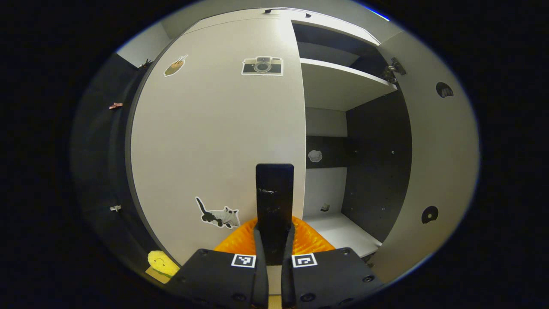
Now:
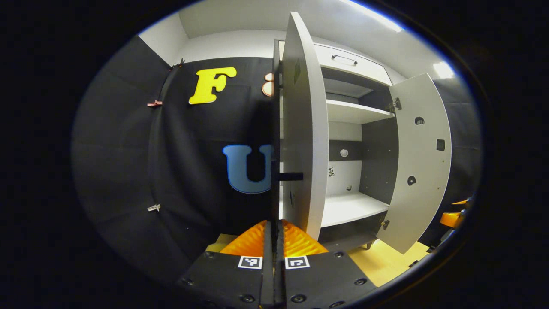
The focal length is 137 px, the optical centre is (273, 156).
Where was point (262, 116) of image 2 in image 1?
hidden
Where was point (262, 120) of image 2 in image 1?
hidden
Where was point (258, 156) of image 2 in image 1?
hidden
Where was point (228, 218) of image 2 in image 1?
hidden
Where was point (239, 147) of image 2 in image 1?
hidden
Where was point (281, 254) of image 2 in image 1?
on the gripper
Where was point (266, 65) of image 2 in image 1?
hidden
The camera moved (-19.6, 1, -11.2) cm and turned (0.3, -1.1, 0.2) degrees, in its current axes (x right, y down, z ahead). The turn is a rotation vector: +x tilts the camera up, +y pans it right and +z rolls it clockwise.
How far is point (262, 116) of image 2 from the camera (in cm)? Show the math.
Same point in image 1: hidden, so can't triangulate
Depth ≈ 62.5 cm
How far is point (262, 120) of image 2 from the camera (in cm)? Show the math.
Same point in image 1: hidden, so can't triangulate
Depth ≈ 62.6 cm
